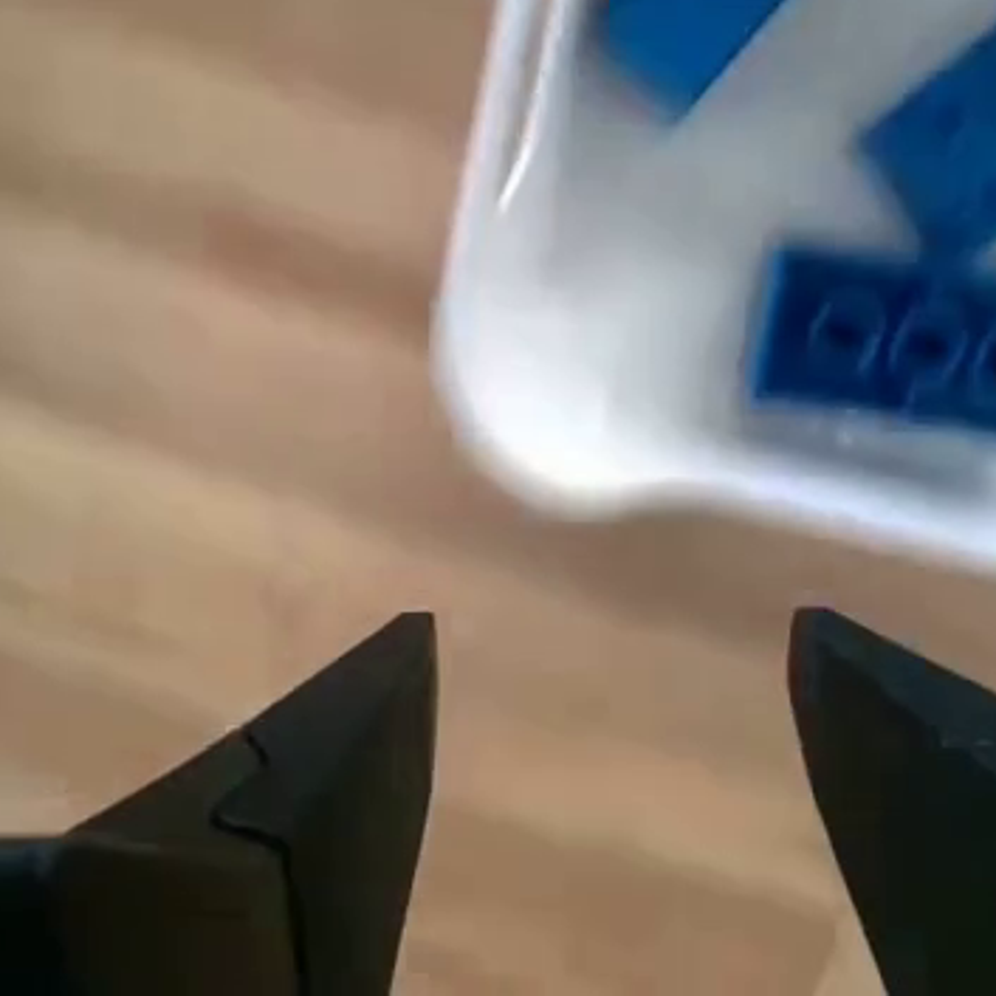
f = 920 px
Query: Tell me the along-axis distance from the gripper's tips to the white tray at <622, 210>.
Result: About 11.1 cm.
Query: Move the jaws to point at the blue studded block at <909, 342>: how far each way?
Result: 6.0 cm to the right, 2.1 cm up.
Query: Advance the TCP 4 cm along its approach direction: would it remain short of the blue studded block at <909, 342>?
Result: Yep.
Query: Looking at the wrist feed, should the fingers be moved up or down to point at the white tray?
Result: Up.
